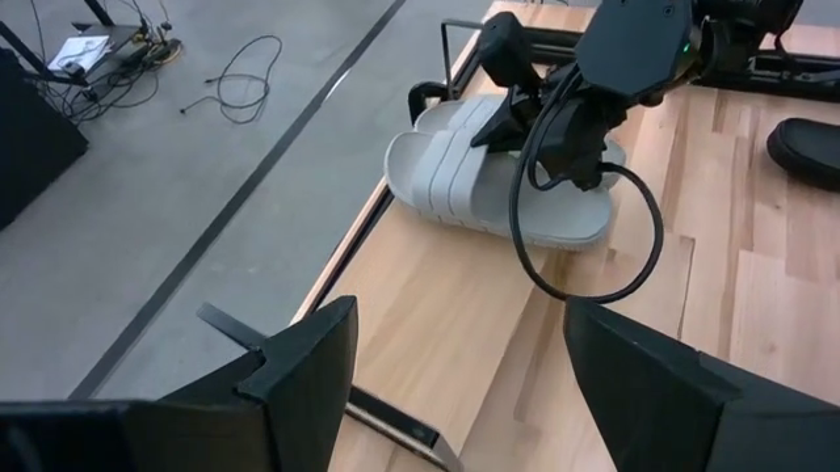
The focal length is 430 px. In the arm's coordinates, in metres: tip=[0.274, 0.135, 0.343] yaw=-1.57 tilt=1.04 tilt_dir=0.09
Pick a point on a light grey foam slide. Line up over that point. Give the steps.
Light grey foam slide: pixel (448, 178)
Where the gripper would land: below the image
Gap right in the image ≈ -0.018 m
Gap up in the image ≈ 0.296 m
Image right, in the arm's axes = (cos(yaw), sin(yaw)) = (cos(-1.57), sin(-1.57)) = (0.001, -1.000)
Image up, in the arm's axes = (-sin(yaw), cos(yaw)) = (1.000, 0.001)
Move = gap right × image right + gap up × image up = -0.018 × (0.001, -1.000) + 0.296 × (1.000, 0.001) = (0.296, 0.018) m
Target = tip + move = (0.274, 0.135) + (0.296, 0.018) = (0.570, 0.153) m
Length of the move = √(0.296² + 0.018²) = 0.297 m
Lined up before the move (within 0.02 m)? 0.297 ≥ 0.02, so no
